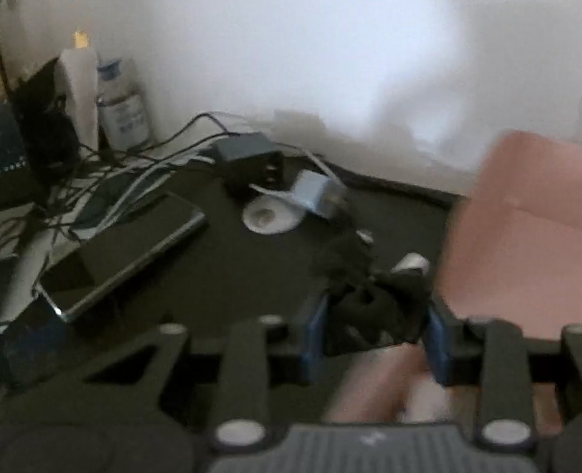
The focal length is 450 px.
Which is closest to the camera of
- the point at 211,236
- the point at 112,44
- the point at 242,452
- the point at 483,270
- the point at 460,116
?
the point at 242,452

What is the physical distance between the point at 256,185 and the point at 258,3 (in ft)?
0.609

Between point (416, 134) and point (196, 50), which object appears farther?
point (196, 50)

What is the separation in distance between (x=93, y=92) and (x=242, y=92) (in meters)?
0.286

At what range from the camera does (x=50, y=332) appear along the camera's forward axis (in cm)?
34.4

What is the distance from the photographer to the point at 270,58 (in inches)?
17.55

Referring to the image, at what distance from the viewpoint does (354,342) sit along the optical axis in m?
0.126

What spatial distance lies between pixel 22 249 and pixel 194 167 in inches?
9.48

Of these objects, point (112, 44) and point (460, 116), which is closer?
point (460, 116)

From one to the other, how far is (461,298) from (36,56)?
2.904 feet

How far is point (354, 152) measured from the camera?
0.457 metres

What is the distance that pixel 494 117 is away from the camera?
1.135ft

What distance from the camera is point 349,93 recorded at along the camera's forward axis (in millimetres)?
419

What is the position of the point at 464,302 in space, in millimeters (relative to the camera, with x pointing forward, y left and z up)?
(231, -93, -38)

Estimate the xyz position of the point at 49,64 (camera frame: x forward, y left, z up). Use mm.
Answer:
(605, 398, 257)

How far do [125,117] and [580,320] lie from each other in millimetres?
588

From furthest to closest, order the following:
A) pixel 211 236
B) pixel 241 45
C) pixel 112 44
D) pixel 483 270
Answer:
pixel 112 44 → pixel 241 45 → pixel 211 236 → pixel 483 270

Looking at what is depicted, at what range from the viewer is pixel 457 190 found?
0.408m

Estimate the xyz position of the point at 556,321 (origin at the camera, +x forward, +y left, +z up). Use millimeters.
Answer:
(206, -138, -49)

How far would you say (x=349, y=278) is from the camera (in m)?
0.130

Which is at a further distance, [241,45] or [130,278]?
[241,45]

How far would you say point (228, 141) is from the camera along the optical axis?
45.4 centimetres

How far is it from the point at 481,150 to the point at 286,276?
0.674 ft
